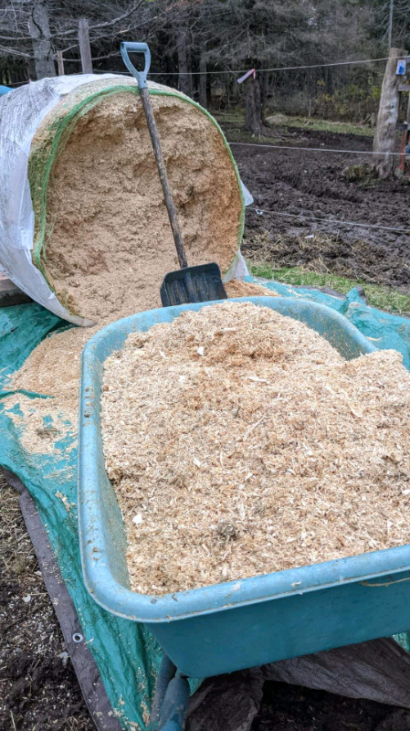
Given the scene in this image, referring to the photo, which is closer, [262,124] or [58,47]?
[58,47]

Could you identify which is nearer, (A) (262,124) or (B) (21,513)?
(B) (21,513)

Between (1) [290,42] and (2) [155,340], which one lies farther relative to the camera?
(1) [290,42]

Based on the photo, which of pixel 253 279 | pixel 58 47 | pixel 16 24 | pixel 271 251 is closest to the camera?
pixel 253 279

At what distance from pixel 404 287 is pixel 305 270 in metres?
0.87

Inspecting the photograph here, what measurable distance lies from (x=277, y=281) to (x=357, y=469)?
3208mm

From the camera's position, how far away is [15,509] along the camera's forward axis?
8.41ft

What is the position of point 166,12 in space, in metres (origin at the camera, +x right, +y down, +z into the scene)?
(-0.58, -5.36, 8.36)

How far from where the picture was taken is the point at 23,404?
311 centimetres

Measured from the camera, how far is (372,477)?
1547 mm

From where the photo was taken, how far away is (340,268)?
5012 mm

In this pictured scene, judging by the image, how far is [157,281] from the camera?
394 cm

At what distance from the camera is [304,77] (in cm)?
1698

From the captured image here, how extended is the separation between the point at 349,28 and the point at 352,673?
1562 cm

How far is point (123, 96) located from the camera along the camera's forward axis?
348 centimetres

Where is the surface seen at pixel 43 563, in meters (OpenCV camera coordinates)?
(-0.65, 0.79, 2.20)

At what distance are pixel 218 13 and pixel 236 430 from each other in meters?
13.8

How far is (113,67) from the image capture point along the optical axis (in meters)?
15.3

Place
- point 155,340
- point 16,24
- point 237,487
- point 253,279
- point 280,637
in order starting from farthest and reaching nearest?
point 16,24
point 253,279
point 155,340
point 237,487
point 280,637

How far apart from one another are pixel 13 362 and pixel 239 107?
17518mm

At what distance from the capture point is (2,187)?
3.33m

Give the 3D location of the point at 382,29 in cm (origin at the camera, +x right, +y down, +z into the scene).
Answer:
(478, -906, 1486)

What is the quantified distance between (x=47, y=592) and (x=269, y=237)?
4527mm
